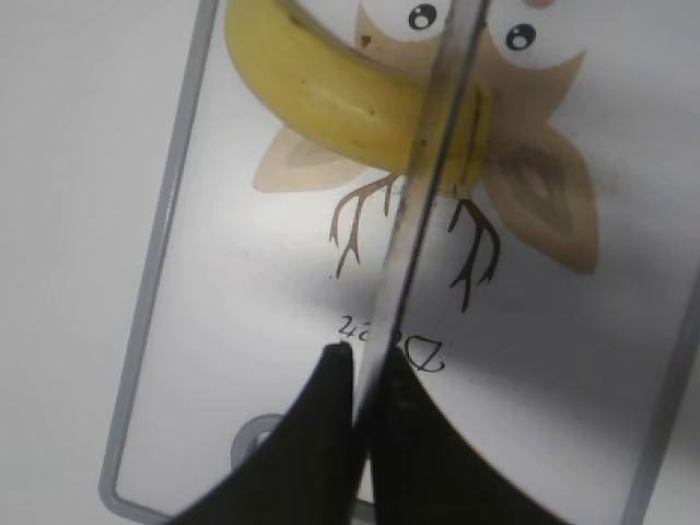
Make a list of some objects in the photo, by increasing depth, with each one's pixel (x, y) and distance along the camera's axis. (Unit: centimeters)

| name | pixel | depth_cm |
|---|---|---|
| yellow banana | [360, 109] | 17.7 |
| white tray | [571, 384] | 21.4 |

